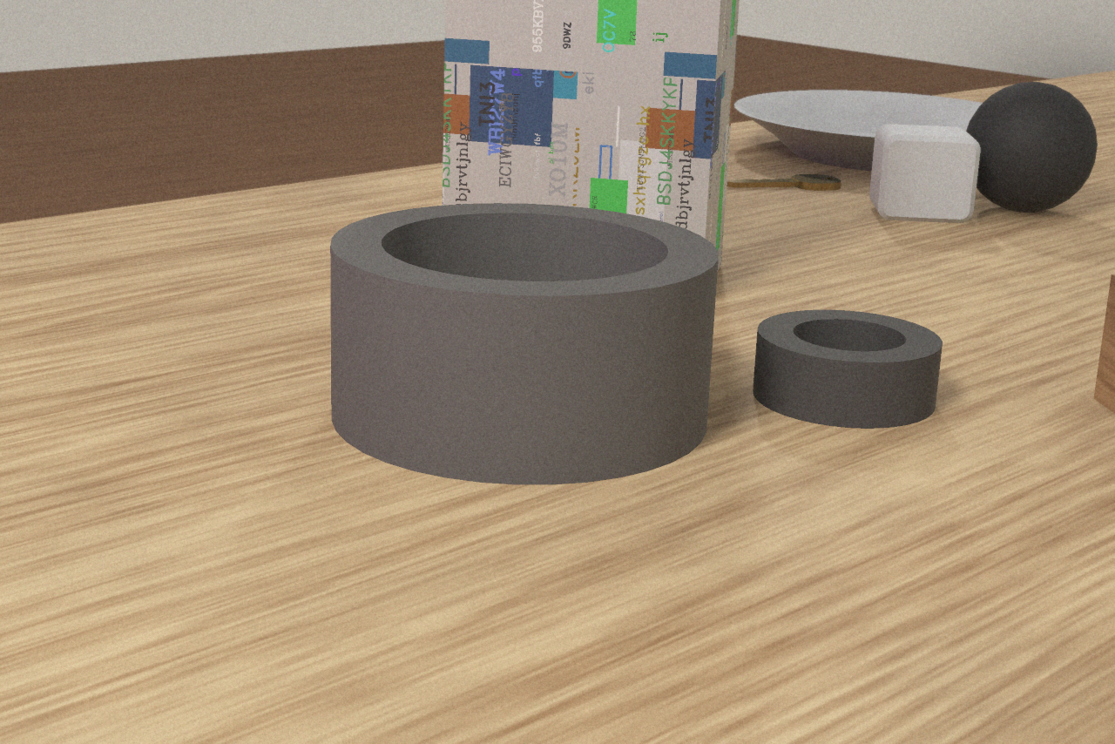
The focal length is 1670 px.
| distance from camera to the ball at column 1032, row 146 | 70 centimetres. |
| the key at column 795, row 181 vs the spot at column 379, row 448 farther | The key at column 795, row 181. |
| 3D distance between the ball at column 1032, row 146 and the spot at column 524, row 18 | 26 centimetres. |
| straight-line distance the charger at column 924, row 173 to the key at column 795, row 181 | 8 centimetres. |
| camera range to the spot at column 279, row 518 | 38 centimetres. |
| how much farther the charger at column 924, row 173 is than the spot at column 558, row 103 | 14 centimetres. |
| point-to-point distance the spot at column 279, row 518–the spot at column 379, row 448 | 4 centimetres. |
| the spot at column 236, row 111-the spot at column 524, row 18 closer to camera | The spot at column 524, row 18. |
